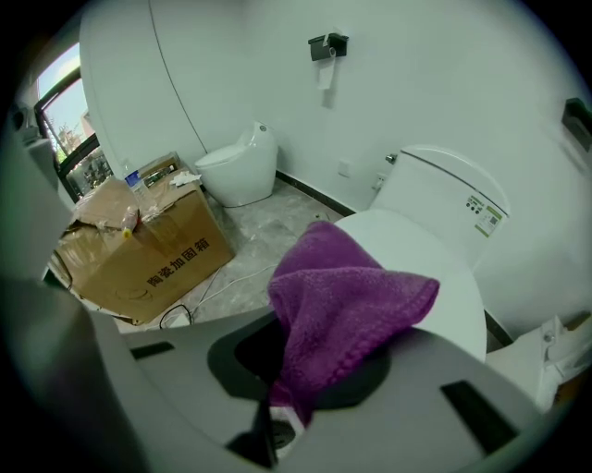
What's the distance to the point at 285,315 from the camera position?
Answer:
About 0.076 meters
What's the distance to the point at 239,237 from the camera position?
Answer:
About 0.929 meters
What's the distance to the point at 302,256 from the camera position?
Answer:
About 0.100 meters
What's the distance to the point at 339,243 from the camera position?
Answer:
About 0.103 meters
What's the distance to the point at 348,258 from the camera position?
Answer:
About 0.096 meters
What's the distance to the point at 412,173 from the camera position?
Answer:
About 0.318 meters
